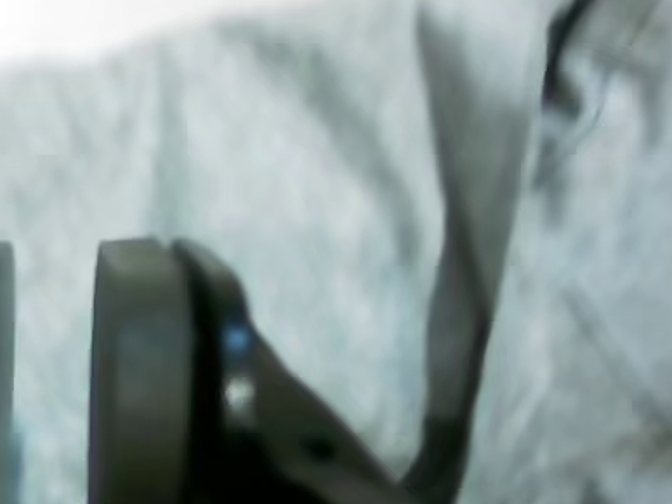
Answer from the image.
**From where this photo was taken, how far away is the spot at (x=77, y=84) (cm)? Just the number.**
19.2

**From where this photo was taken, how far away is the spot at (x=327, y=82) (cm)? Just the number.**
21.1

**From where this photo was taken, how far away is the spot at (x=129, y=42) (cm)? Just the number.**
19.5

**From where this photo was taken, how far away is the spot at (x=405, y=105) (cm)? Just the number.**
21.8

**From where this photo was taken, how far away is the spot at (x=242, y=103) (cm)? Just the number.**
20.4

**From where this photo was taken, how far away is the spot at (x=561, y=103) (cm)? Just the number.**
23.3

